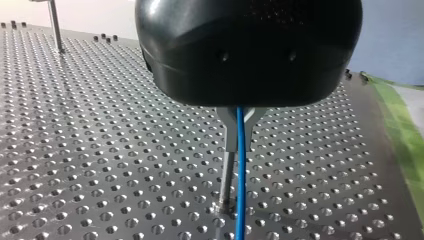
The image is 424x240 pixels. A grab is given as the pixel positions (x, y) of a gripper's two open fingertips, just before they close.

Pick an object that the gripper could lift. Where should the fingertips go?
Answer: [[199, 192], [250, 194]]

